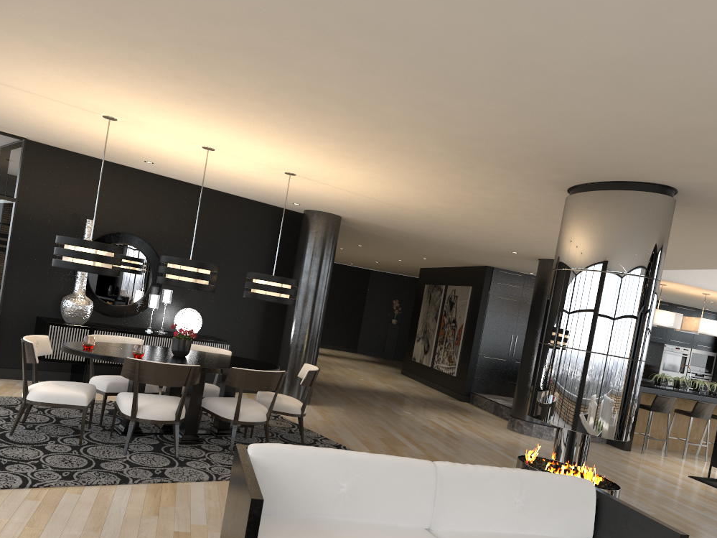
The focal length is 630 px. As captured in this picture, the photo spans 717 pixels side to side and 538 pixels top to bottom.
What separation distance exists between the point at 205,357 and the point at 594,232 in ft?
12.3

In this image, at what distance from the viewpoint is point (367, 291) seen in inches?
804

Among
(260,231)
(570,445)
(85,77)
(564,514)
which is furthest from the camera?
(260,231)

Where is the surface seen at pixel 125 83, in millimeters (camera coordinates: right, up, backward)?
(-1576, 1243, -4425)

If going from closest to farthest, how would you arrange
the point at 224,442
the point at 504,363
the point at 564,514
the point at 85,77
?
the point at 564,514 < the point at 85,77 < the point at 224,442 < the point at 504,363

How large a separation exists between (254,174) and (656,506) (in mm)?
5526

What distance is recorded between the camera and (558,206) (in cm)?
589

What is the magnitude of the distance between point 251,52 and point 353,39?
66 centimetres

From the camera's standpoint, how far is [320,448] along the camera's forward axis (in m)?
3.07

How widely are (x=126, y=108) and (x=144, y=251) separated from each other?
330 cm

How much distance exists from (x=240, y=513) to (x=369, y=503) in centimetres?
75

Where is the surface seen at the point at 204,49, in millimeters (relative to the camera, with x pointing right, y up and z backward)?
(-827, 1165, -3527)

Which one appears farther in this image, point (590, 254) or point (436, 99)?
point (590, 254)

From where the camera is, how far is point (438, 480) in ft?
10.3

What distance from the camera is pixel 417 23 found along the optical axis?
9.10ft

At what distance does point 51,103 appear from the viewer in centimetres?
537

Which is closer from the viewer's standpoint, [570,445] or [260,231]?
[570,445]

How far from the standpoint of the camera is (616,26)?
2.51 metres

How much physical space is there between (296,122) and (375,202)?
113 inches

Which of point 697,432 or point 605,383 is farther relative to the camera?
point 697,432

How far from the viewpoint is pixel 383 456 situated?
10.3 ft

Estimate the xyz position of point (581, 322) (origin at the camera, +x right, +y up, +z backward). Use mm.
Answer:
(1647, -393, -4663)

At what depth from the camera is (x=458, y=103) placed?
144 inches
